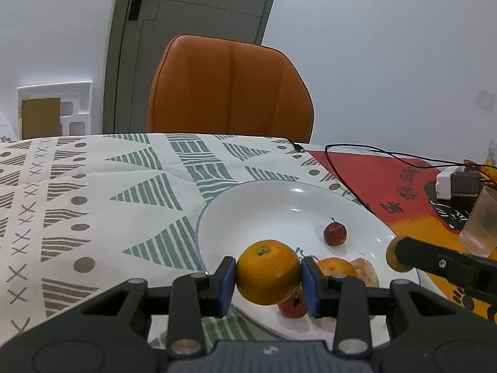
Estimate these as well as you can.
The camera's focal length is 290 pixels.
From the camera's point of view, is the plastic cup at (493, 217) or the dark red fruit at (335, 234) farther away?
It would be the plastic cup.

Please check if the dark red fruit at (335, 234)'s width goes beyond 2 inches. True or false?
False.

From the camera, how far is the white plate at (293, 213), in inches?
12.2 inches or so.

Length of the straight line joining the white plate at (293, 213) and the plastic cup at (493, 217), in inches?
The distance is about 12.9 inches.

